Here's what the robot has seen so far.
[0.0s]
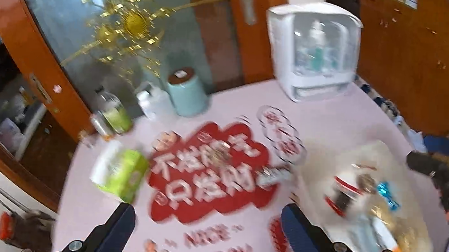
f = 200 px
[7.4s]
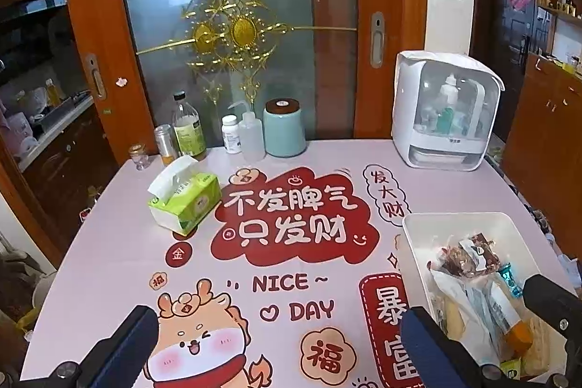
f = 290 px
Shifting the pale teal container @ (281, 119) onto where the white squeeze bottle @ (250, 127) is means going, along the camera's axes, 78 mm to the left, 16 mm down and 16 mm forward.
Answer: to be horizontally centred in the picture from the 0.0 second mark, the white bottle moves right.
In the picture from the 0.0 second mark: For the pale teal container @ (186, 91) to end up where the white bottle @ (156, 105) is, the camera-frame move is 95 mm to the left, 33 mm down and 18 mm forward.
